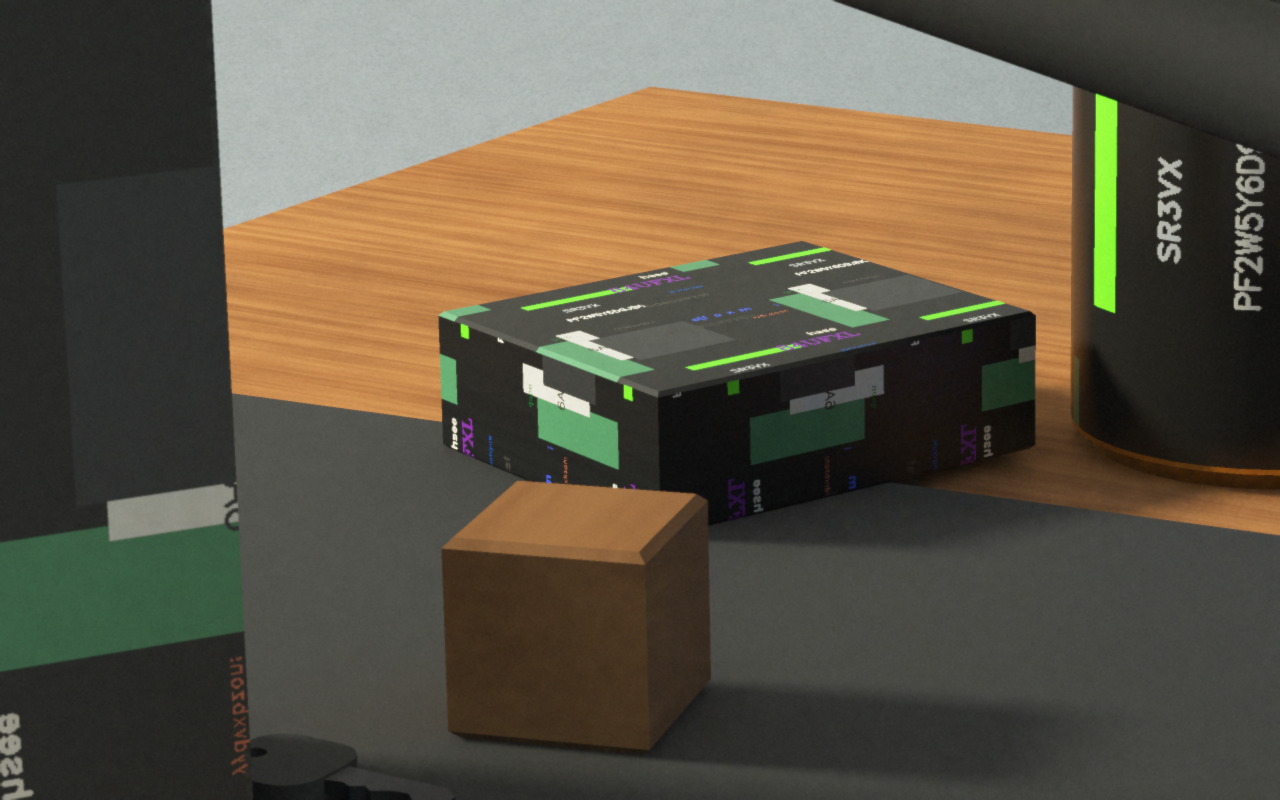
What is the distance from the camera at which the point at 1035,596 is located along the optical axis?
694 millimetres

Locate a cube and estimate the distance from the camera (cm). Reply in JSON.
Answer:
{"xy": [577, 616], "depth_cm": 62.3}

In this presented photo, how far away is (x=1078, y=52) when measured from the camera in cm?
63.0

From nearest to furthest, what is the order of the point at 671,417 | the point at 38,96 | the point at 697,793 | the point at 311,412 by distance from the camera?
the point at 38,96 < the point at 697,793 < the point at 671,417 < the point at 311,412

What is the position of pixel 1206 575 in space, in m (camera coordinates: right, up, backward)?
(0.096, -0.030, -0.703)

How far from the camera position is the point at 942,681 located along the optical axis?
2.151 feet

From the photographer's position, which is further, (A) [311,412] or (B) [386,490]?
(A) [311,412]

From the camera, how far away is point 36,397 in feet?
1.739

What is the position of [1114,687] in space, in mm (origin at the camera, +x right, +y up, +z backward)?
(75, -45, -651)

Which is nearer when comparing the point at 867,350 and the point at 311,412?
the point at 867,350

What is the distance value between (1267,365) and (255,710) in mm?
206

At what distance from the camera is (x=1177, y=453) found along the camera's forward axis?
2.481ft

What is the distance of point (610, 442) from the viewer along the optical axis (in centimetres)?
73.6

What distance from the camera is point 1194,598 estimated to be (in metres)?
0.691

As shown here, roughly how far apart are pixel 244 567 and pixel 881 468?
119 millimetres

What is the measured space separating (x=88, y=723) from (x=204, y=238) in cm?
6.6

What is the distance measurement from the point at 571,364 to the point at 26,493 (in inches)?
8.69

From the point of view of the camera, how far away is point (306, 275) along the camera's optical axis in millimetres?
923
